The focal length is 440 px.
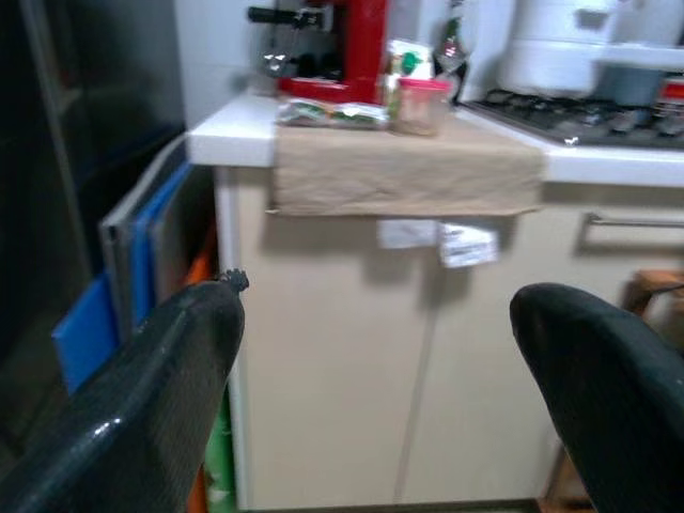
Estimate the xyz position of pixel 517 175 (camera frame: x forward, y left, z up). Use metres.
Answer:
(0.539, -0.212, 0.101)

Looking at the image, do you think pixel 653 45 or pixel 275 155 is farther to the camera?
pixel 653 45

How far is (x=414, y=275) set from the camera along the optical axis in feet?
2.014

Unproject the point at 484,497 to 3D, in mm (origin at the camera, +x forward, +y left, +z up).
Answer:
(888, -282, -492)

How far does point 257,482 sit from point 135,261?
0.545 m

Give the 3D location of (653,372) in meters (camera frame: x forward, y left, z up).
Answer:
(0.063, -0.044, -0.017)

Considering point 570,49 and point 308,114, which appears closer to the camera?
point 308,114

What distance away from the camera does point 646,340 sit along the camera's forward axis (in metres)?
0.068

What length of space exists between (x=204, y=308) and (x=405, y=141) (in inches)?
19.00

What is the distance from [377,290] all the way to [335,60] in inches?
19.00

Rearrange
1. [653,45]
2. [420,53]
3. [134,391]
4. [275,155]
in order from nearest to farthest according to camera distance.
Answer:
[134,391] < [275,155] < [420,53] < [653,45]

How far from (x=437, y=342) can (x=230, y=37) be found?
2.489 ft

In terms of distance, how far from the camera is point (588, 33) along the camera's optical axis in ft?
2.603

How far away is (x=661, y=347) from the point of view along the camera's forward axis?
67mm

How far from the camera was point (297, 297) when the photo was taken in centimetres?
61.1

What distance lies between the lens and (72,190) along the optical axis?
485mm

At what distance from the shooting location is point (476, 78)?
1003mm

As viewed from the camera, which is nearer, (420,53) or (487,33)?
(420,53)

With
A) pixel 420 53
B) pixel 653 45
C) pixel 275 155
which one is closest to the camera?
pixel 275 155

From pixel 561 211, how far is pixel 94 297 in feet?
1.931

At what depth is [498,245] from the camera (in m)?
0.605

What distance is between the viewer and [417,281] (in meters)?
0.619
